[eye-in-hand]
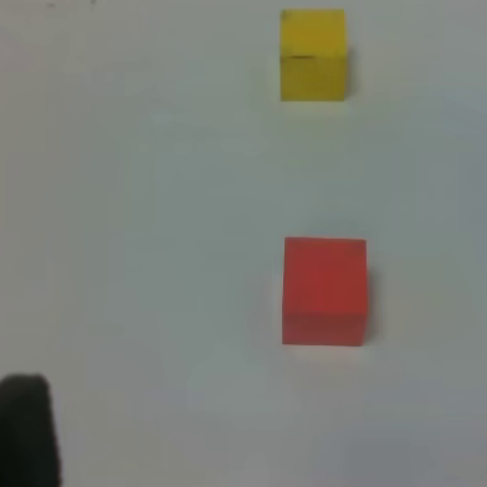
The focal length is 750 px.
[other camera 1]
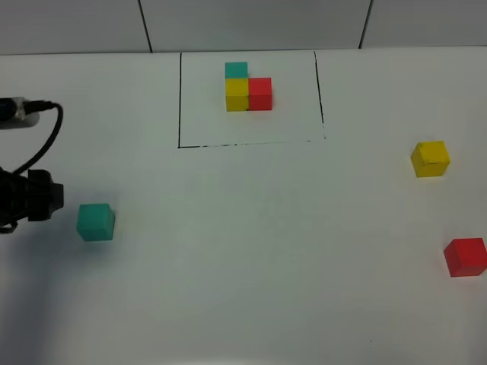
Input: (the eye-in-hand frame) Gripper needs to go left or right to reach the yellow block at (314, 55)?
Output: right
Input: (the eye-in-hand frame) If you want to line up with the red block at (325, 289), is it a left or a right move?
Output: right
